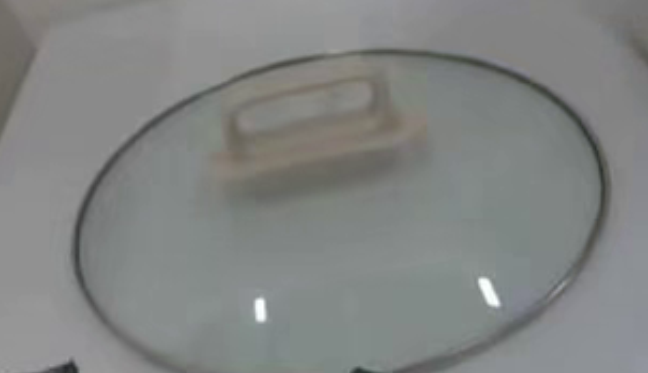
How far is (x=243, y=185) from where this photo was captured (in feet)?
1.328

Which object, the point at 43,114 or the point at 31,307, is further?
the point at 43,114

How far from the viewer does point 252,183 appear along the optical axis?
40.5 centimetres

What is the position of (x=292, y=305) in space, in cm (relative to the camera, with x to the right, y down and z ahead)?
(-1.5, 5.5, 32.9)

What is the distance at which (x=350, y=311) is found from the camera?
1.054 feet

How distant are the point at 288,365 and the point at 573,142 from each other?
19.2 centimetres

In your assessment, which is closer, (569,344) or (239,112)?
(569,344)

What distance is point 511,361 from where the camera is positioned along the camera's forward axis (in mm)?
294

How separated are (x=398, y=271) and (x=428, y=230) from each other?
3.0 centimetres

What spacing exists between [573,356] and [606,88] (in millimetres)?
190

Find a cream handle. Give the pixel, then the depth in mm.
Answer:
(318, 133), 380 mm

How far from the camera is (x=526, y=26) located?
1.640 ft

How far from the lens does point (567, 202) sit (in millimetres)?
356

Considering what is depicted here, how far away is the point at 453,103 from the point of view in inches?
17.14

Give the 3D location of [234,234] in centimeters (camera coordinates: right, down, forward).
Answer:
(-4.8, 2.6, 37.3)

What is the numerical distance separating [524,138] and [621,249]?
0.088 metres

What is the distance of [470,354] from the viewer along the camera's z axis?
0.298 meters

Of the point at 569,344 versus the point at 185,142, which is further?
the point at 185,142
